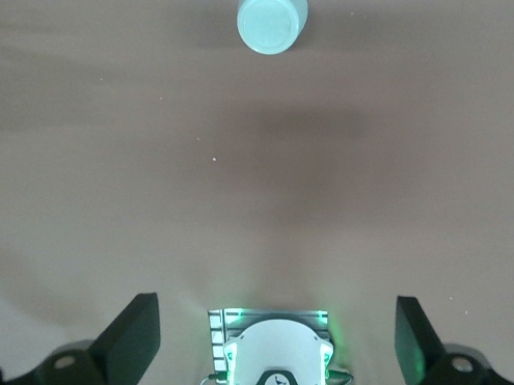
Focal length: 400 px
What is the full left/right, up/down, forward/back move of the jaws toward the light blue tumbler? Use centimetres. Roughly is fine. left 2, up 16, forward 21
